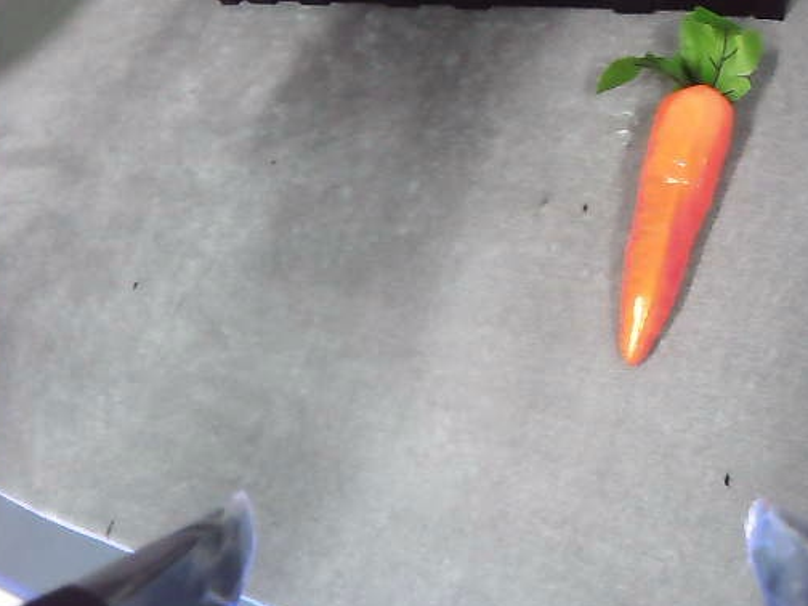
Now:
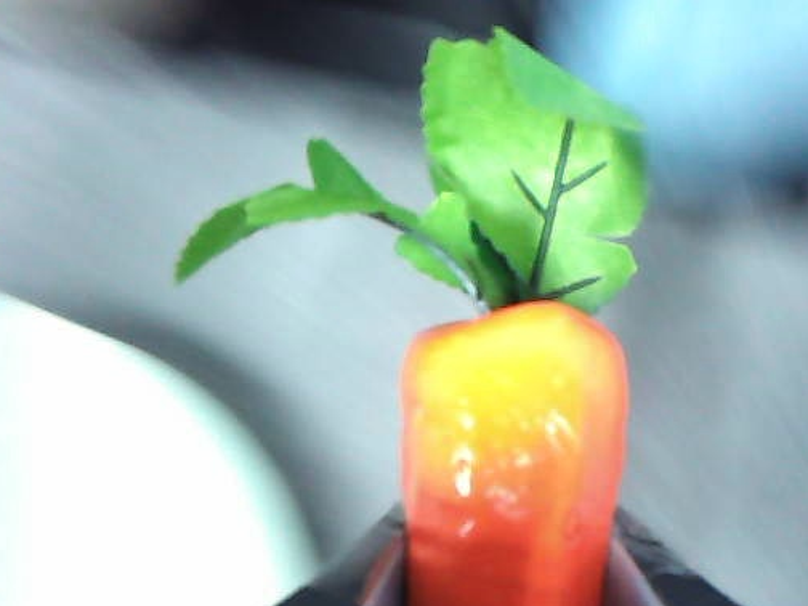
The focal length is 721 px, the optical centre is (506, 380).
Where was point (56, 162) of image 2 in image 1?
[381, 48]
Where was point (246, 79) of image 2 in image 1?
out of view
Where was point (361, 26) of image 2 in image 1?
out of view
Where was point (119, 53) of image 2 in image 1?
out of view
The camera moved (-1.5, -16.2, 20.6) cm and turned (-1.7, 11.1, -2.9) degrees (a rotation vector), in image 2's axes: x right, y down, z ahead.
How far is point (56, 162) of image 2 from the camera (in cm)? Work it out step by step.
In image 1: (381, 48)
Lens distortion: small
Corrected for the turn = (381, 48) rotated by (1.7, -11.1, 2.9) degrees = (246, -7)
Parallax in x = 246 - 56 = 190 px
Pixels from centre = 246 - 506 = -260 px
Depth = (focal length * move right - pixels from centre * move ahead) / parallax = (721 * (-1.5) - (-260) * 20.6) / 190 = (-1081.5 - (-5356)) / 190 = 4274.5 / 190 = 22.5 cm
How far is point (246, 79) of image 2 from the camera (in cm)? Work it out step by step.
In image 1: out of view, so can't triangulate
Depth by eye ~ 22.3 cm
